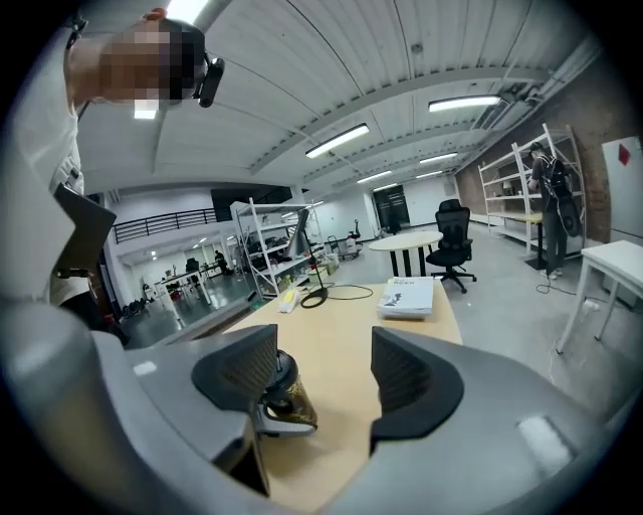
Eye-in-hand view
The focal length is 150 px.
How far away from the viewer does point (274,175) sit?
Roughly 3367 mm
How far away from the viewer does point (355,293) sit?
Roughly 792 mm
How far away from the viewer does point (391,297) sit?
Roughly 539 mm
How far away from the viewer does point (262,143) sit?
Roughly 2097 mm
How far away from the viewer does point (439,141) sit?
Roughly 2798 mm
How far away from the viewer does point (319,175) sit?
Roughly 3898 mm
